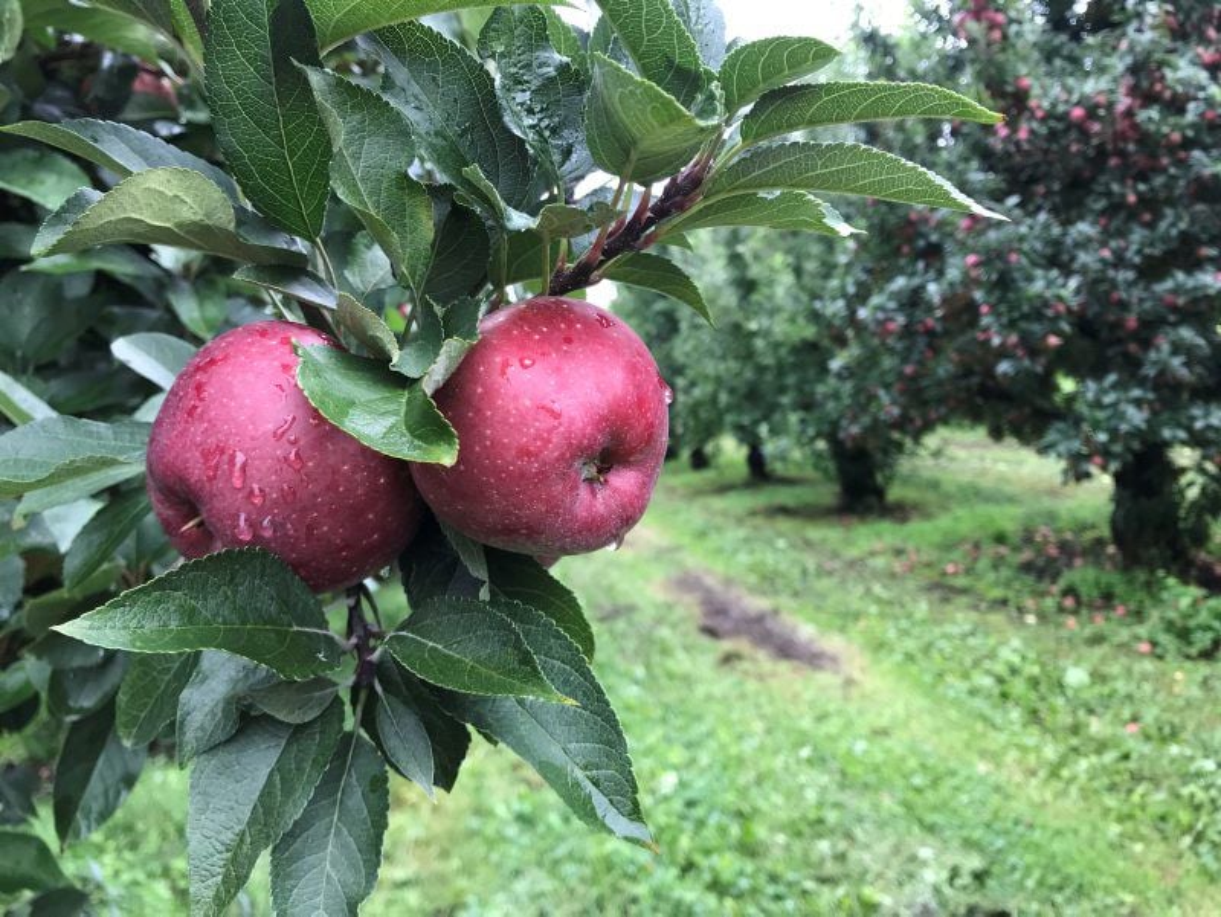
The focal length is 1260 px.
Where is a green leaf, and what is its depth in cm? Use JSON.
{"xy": [838, 176], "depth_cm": 38.4}
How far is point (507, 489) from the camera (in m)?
0.392
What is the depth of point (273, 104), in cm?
38.5
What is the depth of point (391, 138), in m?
0.380
